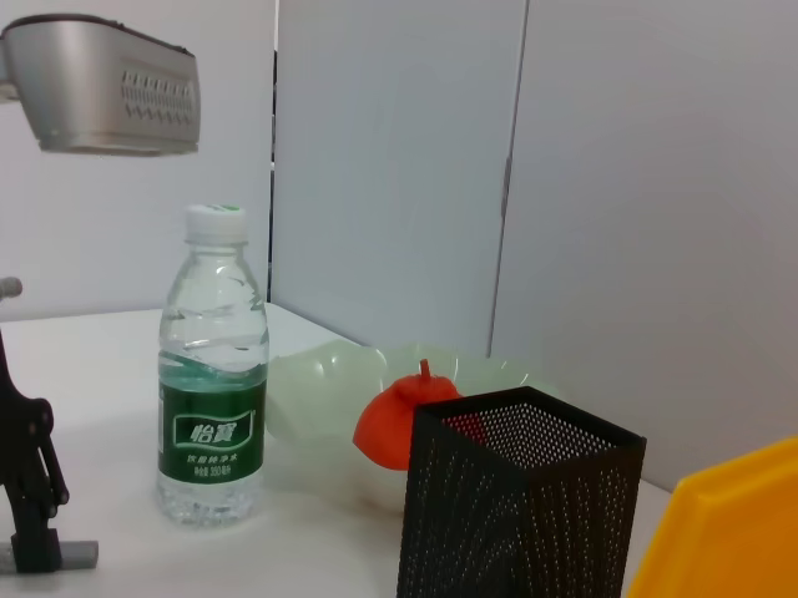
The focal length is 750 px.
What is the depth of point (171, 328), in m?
0.407
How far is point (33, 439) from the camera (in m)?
0.349
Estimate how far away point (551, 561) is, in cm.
29.8
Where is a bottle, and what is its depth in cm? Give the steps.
Location: (212, 374)
Edges: (212, 525), (215, 206)
Apparent size = √((215 − 212)² + (525 − 206)²) = 319 px
Actual size ≈ 17.8 cm
Depth = focal length × actual size / apparent size = 750 × 17.8 / 319 = 41.8 cm
